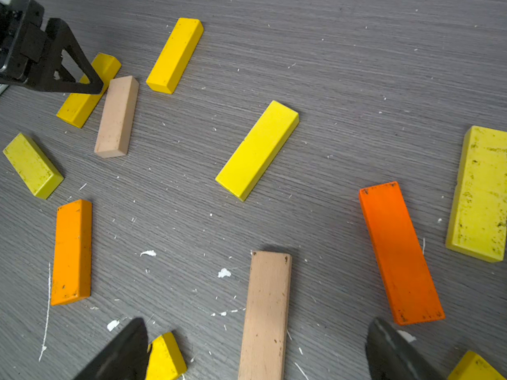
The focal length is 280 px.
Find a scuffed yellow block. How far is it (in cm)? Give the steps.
Position in the image: (40, 175)
Edges: (20, 176), (45, 156)
Size in the image = sqrt((45 - 20)^2 + (176 - 156)^2) = 32 px
Actual size ≈ 3.6 cm
Distance = focal length * actual size / size in the image = 280 * 3.6 / 32 = 31.5 cm
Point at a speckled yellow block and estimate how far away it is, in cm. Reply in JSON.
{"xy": [166, 361], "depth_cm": 20.2}
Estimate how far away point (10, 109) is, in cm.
38.1
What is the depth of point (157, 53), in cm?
34.4
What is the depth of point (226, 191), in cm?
25.4
